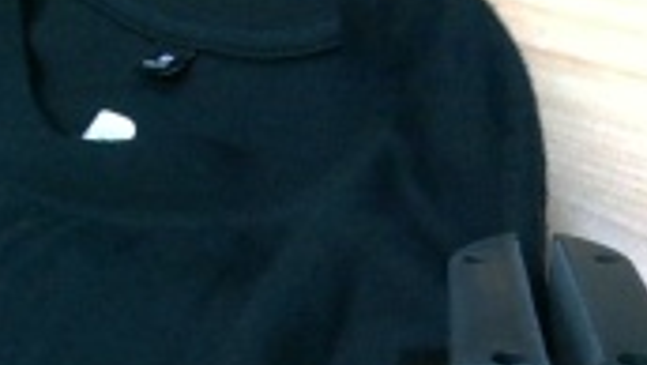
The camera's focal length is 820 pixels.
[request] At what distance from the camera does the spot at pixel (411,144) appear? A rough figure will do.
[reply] 19 cm.
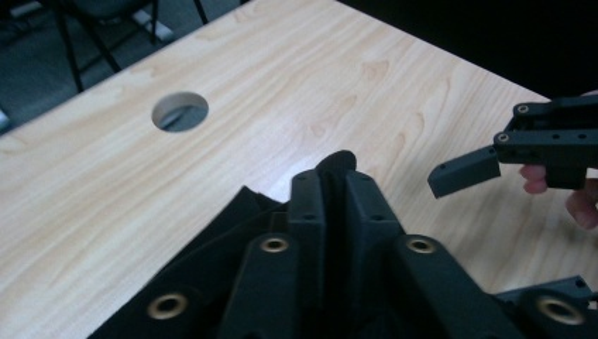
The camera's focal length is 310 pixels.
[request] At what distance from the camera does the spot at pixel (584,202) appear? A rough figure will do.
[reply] 19 cm.
